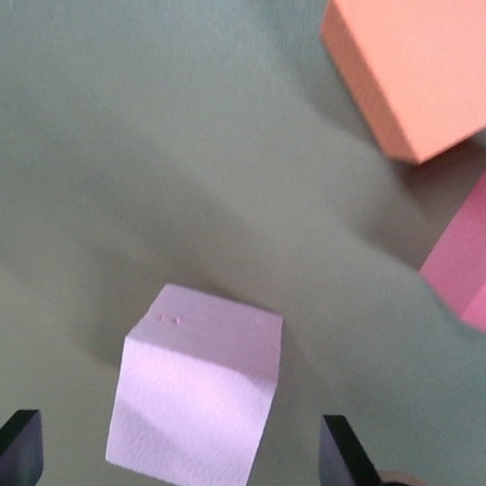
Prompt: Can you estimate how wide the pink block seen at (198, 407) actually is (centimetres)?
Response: 5.8 cm

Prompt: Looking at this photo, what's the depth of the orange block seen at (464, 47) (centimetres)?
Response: 13.9 cm

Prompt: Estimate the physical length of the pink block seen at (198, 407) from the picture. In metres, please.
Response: 0.085 m

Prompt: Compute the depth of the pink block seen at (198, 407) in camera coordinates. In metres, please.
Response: 0.180 m

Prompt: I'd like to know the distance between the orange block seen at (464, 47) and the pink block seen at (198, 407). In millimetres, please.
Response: 149 mm

